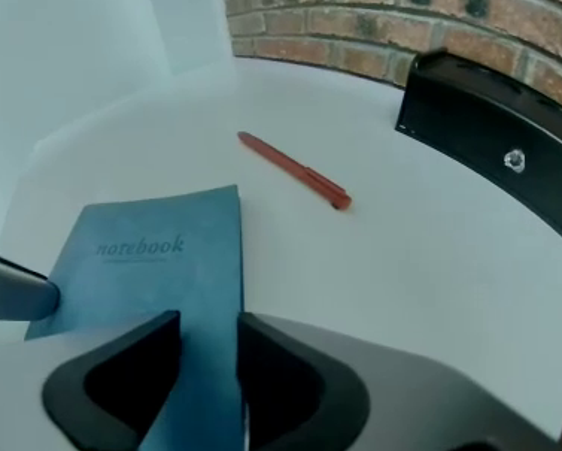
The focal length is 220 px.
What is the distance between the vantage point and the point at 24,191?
0.204 meters

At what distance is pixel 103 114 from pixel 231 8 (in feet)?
1.461

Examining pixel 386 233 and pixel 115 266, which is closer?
pixel 115 266

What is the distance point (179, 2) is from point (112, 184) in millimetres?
566

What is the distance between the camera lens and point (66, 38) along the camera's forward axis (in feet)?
0.869

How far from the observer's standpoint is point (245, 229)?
0.162 meters

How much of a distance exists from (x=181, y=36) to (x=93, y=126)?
357 mm

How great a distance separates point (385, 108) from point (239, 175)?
0.739 ft

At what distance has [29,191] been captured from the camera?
0.204 m

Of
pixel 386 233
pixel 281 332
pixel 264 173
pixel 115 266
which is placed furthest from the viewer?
pixel 264 173

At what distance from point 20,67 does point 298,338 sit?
2.485 ft

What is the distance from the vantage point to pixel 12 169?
0.365 meters

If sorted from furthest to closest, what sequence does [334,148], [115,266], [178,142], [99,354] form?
[178,142], [334,148], [115,266], [99,354]

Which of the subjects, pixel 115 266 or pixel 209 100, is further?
pixel 209 100

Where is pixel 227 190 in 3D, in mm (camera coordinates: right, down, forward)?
(-41, -28, 172)

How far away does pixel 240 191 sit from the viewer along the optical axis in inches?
7.35

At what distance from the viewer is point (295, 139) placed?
0.775ft

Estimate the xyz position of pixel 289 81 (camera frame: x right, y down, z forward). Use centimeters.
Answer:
(2.8, -25.2, 36.3)

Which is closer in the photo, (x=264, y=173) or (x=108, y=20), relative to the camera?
(x=264, y=173)

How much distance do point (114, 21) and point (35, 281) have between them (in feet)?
2.079

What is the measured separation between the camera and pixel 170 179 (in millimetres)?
200

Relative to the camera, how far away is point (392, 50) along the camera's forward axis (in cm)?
29.8

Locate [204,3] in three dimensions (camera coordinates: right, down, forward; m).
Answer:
(-0.161, -0.597, 0.421)
